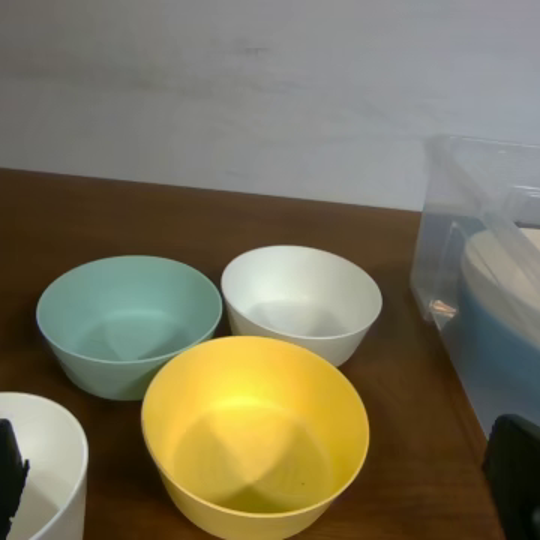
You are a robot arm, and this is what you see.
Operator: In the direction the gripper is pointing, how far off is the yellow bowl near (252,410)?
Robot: It's 167 millimeters.
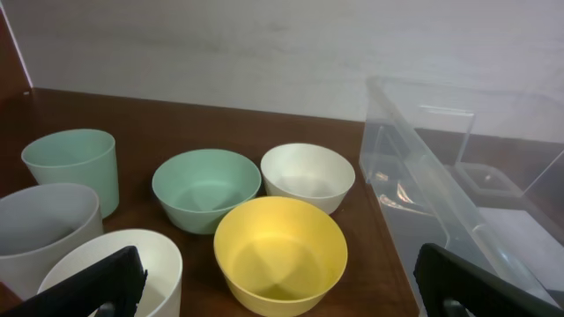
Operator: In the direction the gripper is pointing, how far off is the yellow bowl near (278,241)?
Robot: It's 165 millimeters.
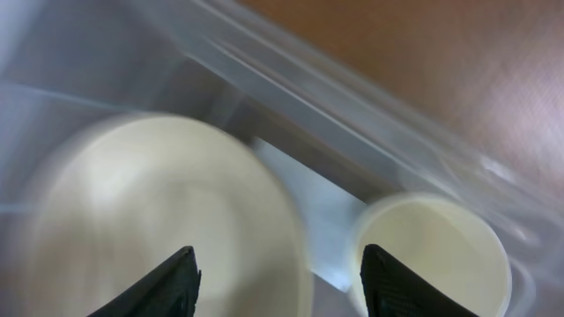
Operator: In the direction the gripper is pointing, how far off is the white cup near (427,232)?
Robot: It's 112 millimeters.
